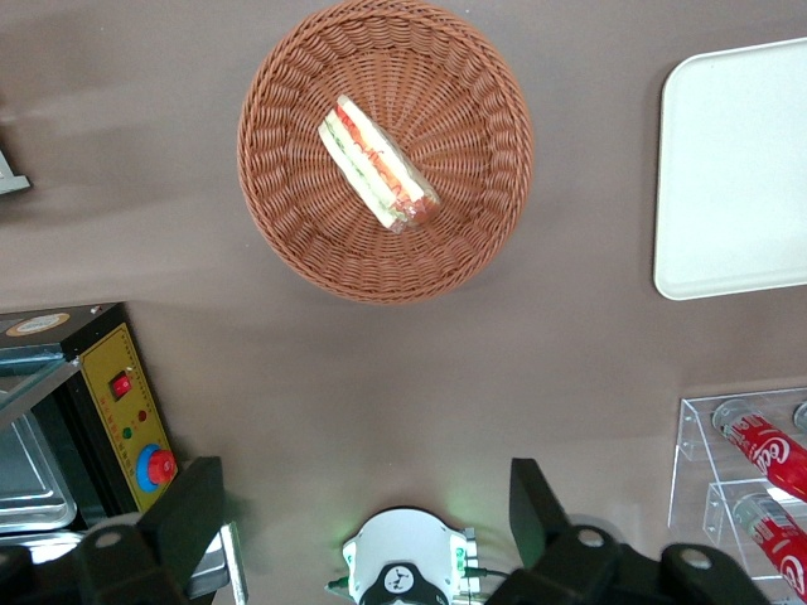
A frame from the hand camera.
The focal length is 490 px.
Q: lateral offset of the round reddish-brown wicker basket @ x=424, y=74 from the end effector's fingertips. 3.2 centimetres right, approximately.
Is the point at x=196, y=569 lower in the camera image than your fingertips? Yes.
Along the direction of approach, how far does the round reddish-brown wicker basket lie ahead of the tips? 36.8 centimetres.
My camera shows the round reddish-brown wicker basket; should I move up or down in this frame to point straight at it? Go up to aim at the round reddish-brown wicker basket.
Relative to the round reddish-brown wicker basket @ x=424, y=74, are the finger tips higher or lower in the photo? In the photo, the finger tips appear lower than the round reddish-brown wicker basket @ x=424, y=74.
